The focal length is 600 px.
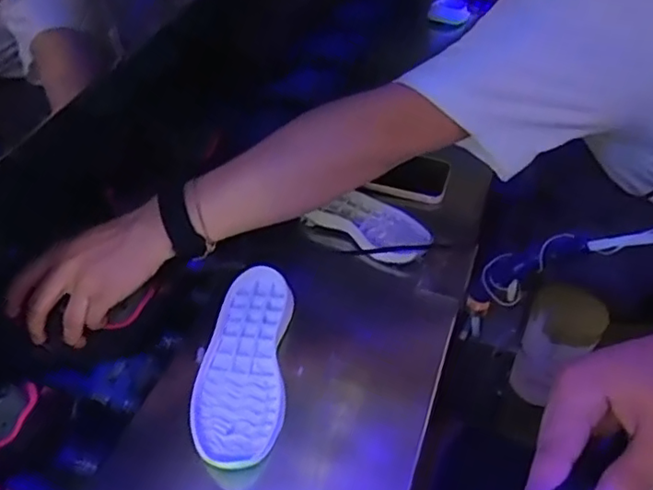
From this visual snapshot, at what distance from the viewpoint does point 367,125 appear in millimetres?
512

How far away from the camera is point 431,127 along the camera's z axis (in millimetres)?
528

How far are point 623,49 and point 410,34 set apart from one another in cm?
74.8

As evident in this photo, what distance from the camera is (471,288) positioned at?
626 millimetres

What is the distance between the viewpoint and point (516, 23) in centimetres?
53.7

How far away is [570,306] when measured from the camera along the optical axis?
0.649 meters

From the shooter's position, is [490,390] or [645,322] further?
[645,322]

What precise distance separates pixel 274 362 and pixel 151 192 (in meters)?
0.351

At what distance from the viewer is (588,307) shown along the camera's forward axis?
65.4 cm

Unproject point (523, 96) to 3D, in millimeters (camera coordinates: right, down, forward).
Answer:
(178, -134, 536)

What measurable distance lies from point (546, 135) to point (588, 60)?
0.089 meters

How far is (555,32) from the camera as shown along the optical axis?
0.554 m

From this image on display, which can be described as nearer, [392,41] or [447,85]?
[447,85]

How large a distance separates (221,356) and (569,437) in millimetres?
331

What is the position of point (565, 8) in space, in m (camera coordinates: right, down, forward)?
(0.223, -0.221, 0.552)

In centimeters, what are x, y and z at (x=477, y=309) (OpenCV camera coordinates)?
(15.3, 6.5, 60.7)

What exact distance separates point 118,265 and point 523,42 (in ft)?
1.358

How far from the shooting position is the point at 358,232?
66.5cm

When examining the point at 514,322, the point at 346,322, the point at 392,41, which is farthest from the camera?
the point at 392,41

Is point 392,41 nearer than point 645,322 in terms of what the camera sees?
No

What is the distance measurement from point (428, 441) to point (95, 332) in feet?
1.246

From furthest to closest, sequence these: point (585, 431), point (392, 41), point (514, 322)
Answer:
point (392, 41)
point (514, 322)
point (585, 431)

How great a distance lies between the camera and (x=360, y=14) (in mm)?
1258
